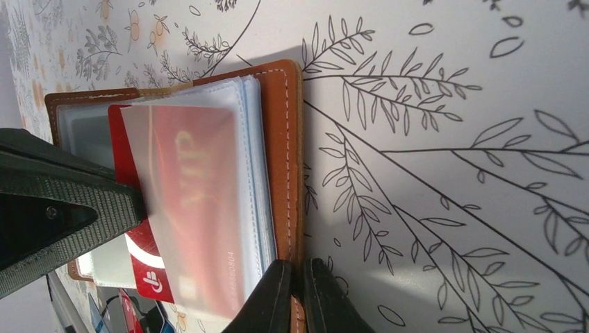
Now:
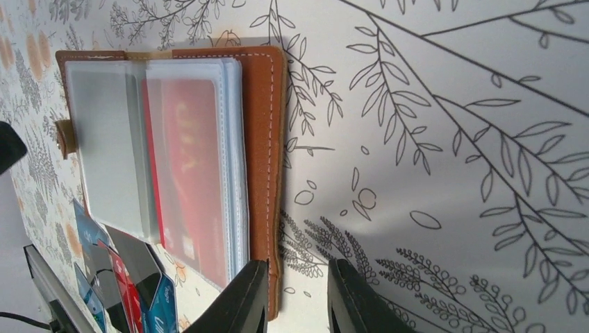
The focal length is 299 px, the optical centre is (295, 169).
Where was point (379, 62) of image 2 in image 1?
[346, 167]
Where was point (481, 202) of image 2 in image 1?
[439, 310]
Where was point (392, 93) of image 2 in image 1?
[358, 196]
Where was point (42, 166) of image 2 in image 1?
hidden
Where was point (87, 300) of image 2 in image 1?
[98, 331]
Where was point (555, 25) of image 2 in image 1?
[488, 165]
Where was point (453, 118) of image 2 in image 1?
[411, 228]
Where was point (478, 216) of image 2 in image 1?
[437, 322]
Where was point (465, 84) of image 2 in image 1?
[418, 201]
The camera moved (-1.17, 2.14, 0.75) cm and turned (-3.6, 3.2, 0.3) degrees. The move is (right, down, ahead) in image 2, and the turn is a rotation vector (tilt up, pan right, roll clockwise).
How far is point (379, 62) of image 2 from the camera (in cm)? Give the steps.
In image 1: (346, 167)
Lens distortion: small
Corrected for the turn = (346, 167) rotated by (3.6, -3.2, -0.3) degrees = (329, 148)
Shift in y = 148 - 62 = 86 px
Pixels from centre = 148 - 169 = -21 px
Depth = (focal length * move down - pixels from centre * move ahead) / shift = (299 * 2.14 - (-21) * 0.75) / 86 = (639.86 - (-15.75)) / 86 = 655.61 / 86 = 7.6 cm
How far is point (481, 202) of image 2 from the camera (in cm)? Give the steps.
In image 1: (439, 310)
Lens distortion: small
Corrected for the turn = (439, 310) rotated by (3.6, -3.2, -0.3) degrees = (416, 284)
Shift in y = 284 - 202 = 82 px
Pixels from centre = 284 - 169 = 115 px
Depth = (focal length * move down - pixels from centre * move ahead) / shift = (299 * 2.14 - 115 * 0.75) / 82 = (639.86 - 86.25) / 82 = 553.61 / 82 = 6.8 cm
